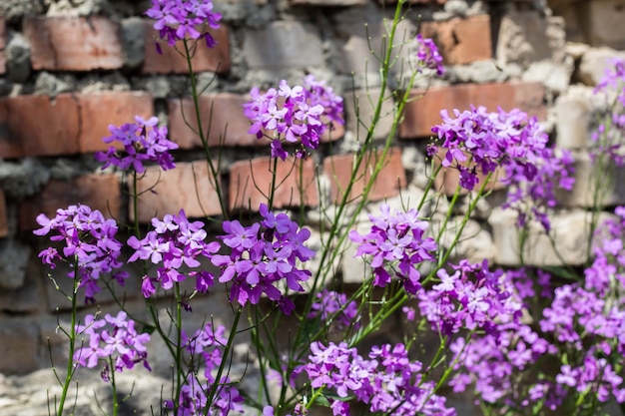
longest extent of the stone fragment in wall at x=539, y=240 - 0.5 feet.
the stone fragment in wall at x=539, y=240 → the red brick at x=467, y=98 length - 0.9 feet.
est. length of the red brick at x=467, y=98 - 0.7 feet.
